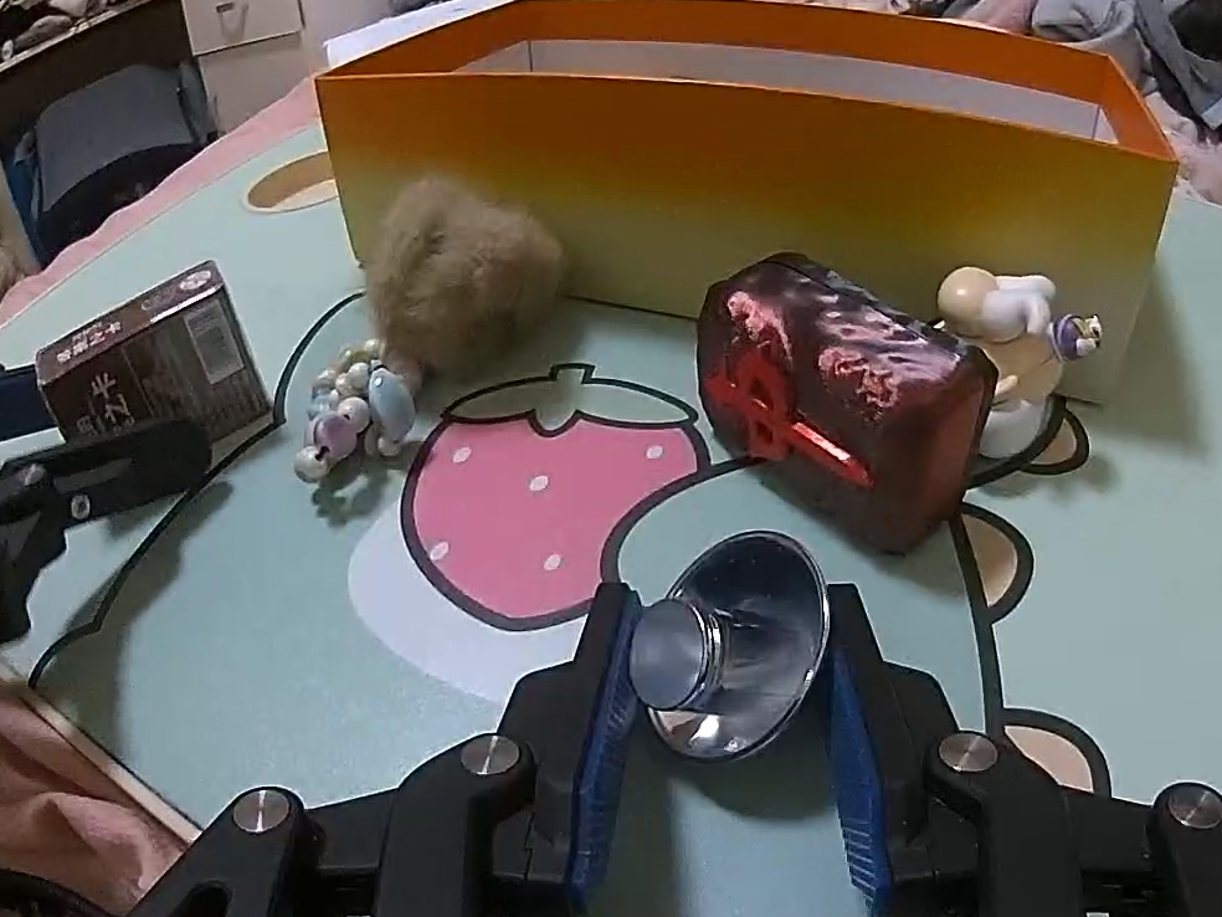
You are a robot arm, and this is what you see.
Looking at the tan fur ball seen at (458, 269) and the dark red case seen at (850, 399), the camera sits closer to the dark red case.
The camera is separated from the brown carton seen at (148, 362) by 14.7cm.
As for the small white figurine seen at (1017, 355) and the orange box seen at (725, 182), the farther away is the orange box.
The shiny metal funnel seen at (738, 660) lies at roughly 10.5cm from the camera.
